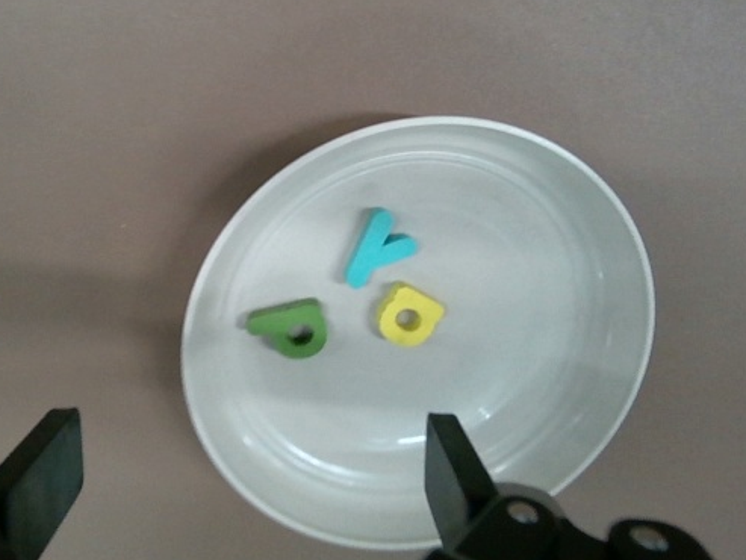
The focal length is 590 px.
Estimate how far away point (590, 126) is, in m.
0.248
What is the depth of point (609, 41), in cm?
23.9
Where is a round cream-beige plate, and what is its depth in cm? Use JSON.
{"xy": [565, 439], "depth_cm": 27.0}
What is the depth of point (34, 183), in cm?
23.4
